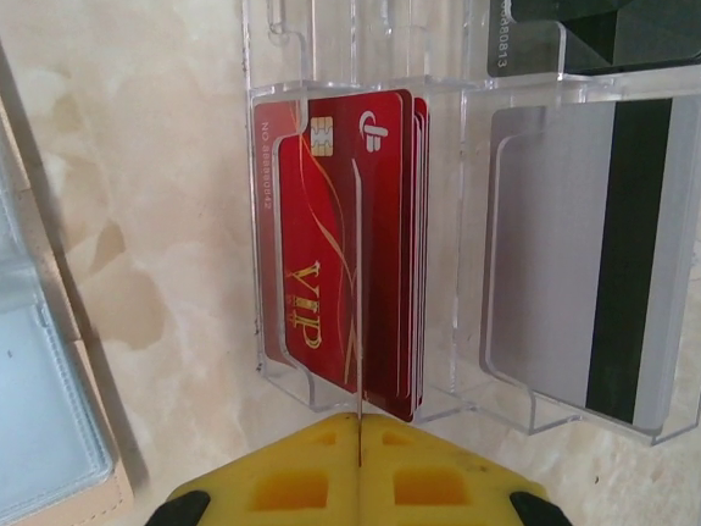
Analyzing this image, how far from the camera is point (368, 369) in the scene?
141 mm

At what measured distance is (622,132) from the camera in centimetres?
11.9

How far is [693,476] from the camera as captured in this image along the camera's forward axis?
1.304 feet

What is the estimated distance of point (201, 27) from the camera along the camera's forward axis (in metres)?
0.142

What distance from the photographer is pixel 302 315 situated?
154 millimetres

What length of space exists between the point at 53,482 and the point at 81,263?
6.2 cm

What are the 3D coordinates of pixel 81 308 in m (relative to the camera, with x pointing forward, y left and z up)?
(0.140, 0.078, -0.013)

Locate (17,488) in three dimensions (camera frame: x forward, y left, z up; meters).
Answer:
(0.132, 0.091, -0.062)

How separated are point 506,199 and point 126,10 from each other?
0.120 metres

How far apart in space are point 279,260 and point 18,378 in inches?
3.05

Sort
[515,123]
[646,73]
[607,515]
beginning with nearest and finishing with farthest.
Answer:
[646,73] < [515,123] < [607,515]

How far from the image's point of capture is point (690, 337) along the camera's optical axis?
346 mm

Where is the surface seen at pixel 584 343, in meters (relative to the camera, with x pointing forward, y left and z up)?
(0.134, -0.066, -0.023)

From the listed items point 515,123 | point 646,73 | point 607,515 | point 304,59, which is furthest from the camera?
point 607,515

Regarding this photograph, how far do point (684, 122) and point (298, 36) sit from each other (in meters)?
0.114

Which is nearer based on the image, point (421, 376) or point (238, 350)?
point (421, 376)

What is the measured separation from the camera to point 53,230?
0.132 metres

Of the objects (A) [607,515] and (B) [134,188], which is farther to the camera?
(A) [607,515]

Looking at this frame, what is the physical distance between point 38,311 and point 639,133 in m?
0.161

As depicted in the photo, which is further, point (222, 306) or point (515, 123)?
point (222, 306)

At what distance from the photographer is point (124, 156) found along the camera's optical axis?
0.138m

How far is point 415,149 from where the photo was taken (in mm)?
121

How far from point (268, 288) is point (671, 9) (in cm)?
13.4
